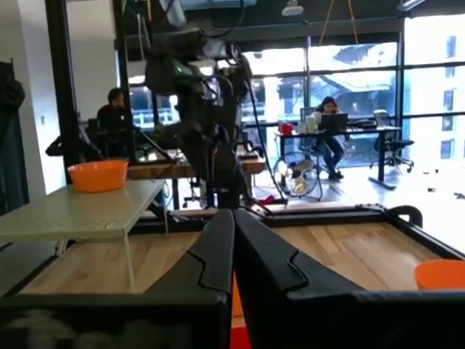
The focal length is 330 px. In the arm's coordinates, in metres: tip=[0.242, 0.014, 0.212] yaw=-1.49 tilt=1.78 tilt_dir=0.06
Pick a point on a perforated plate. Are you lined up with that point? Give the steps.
Perforated plate: at (67, 215)
Going straight down, the gripper lands: below the picture
Gap right in the picture ≈ -0.226 m
Gap up in the picture ≈ 0.363 m
Picture right, in the arm's axes = (cos(yaw), sin(yaw)) = (cos(-1.49), sin(-1.49)) = (0.081, -0.997)
Picture up, in the arm's axes = (-sin(yaw), cos(yaw)) = (0.997, 0.081)
Move = gap right × picture right + gap up × picture up = -0.226 × (0.081, -0.997) + 0.363 × (0.997, 0.081) = (0.344, 0.255) m
Goal = tip + move = (0.242, 0.014) + (0.344, 0.255) = (0.586, 0.269) m
Length of the move = √(0.344² + 0.255²) = 0.428 m
Lined up (within 0.02 m)? 0.428 ≥ 0.02, so no
